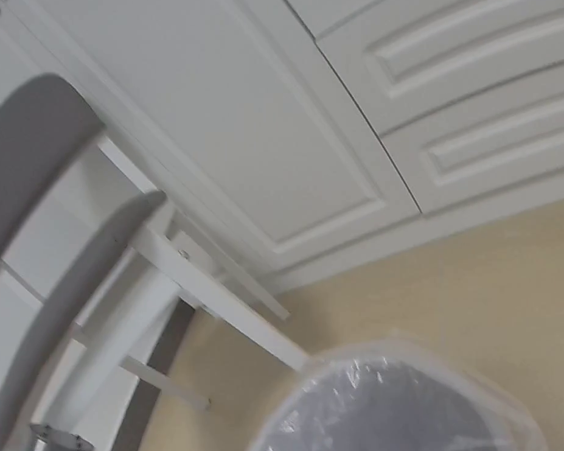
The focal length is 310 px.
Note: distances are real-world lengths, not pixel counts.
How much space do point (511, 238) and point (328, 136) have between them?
0.383 meters

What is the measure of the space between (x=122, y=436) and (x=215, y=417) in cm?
43.3

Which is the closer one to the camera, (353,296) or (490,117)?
(490,117)

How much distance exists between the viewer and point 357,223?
25.86 inches

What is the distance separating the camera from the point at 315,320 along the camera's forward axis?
2.322 ft

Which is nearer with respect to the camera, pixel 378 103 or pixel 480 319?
pixel 480 319

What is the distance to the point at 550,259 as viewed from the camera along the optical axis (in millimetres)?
396

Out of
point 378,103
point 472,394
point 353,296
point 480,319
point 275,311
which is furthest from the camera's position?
point 275,311

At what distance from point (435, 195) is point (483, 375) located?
0.342 meters

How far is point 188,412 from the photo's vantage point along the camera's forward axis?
79.8 cm

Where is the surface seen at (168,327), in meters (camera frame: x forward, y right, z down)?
(1.161, -0.447, 0.364)

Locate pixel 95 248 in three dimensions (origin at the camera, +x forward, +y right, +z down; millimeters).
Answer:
(285, -175, 13)

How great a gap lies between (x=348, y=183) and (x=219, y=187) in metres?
0.275

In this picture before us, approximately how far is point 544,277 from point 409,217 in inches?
11.32

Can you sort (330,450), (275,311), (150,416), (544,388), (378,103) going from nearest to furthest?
(330,450) → (544,388) → (378,103) → (275,311) → (150,416)

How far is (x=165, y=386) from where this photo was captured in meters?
0.711

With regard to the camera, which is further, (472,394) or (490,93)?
(490,93)

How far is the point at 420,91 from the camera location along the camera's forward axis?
45.7 cm

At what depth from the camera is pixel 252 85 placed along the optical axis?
54.1 centimetres

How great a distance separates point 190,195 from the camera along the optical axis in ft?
2.412

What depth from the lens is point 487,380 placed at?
13.17 inches

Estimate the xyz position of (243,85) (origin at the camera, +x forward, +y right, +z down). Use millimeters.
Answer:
(545, -70, -237)

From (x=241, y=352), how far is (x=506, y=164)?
2.530ft
